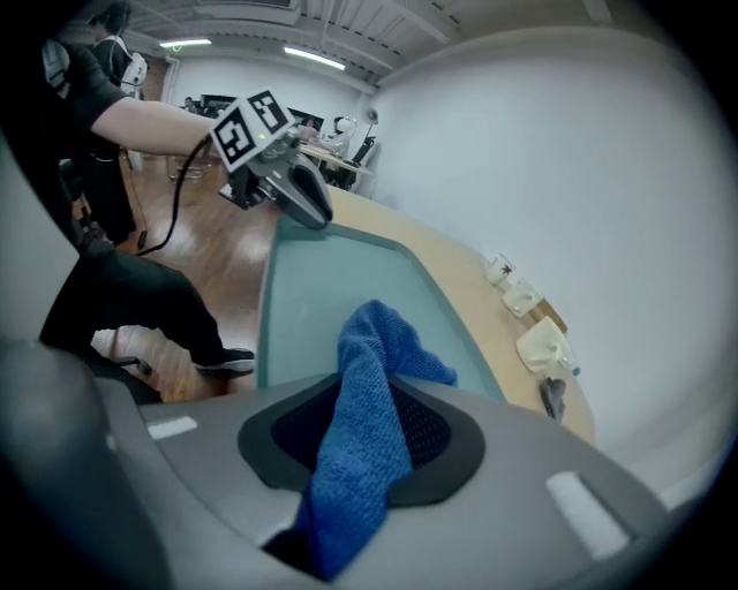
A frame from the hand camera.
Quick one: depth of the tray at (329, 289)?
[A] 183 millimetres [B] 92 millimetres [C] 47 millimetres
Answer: [A] 183 millimetres
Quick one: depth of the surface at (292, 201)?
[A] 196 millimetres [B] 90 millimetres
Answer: [A] 196 millimetres
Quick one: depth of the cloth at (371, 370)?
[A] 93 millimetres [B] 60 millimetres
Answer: [A] 93 millimetres
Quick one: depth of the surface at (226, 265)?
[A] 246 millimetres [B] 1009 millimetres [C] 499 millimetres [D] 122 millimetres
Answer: [B] 1009 millimetres
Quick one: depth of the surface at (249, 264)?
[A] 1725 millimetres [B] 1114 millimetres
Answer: [B] 1114 millimetres
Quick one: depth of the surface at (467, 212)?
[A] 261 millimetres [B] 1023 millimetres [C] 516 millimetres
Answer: [B] 1023 millimetres
